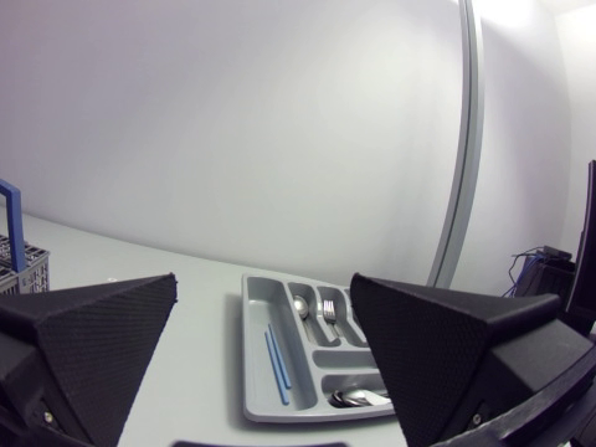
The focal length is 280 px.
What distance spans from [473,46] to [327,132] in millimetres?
534

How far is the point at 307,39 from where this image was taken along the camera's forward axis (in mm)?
728

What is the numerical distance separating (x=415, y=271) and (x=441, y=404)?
995mm

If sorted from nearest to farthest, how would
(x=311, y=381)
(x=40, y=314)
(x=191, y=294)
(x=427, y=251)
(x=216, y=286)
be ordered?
(x=40, y=314) → (x=311, y=381) → (x=191, y=294) → (x=216, y=286) → (x=427, y=251)

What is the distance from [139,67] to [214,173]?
15.91 inches

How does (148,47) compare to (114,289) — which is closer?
(114,289)

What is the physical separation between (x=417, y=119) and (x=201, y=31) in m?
0.74

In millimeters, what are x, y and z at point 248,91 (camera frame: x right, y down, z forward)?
(-132, -373, 727)

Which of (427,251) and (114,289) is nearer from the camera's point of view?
(114,289)

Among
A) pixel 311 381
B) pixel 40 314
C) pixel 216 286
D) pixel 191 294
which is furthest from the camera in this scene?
pixel 216 286

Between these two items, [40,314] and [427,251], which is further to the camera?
[427,251]

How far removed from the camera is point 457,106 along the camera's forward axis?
2.866 ft

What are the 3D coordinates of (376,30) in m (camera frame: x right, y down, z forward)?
(0.285, -0.638, 0.762)

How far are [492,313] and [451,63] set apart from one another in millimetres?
1150

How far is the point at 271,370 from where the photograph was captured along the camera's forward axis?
0.36m

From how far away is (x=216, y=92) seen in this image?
0.71 meters

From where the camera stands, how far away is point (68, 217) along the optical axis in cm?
67.6

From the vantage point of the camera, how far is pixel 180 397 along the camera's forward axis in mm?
262

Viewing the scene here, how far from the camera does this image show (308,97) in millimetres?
765

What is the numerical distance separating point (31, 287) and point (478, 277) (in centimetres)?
135.5

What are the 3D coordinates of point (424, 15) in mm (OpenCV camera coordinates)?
(511, -773, 781)

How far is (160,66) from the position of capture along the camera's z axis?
2.148 feet

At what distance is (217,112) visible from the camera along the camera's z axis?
2.367ft
